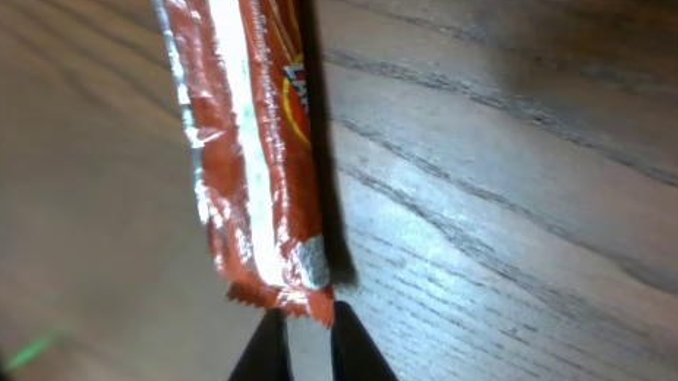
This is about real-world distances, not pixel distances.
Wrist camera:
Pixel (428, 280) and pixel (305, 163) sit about 5 cm from each other.
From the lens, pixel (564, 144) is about 12 cm away.
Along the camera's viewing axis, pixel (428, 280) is 15 cm out.
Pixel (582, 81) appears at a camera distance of 11 cm.
